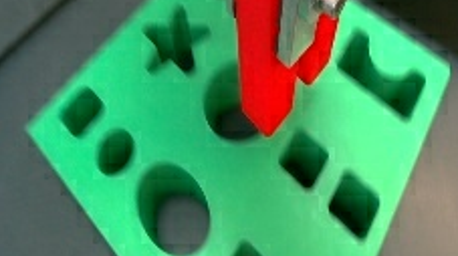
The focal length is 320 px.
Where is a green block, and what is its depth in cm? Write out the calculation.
Pixel: (311, 204)
Edge pixels: (71, 82), (390, 225)
Span in pixels = sqrt((390 - 71)**2 + (225 - 82)**2) = 350 px
Actual span ~ 24.2 cm
Depth = focal length * actual span / span in pixels = 320 * 24.2 / 350 = 22.1 cm
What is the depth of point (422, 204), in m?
0.252
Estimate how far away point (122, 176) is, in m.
0.214
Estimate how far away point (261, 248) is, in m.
0.193
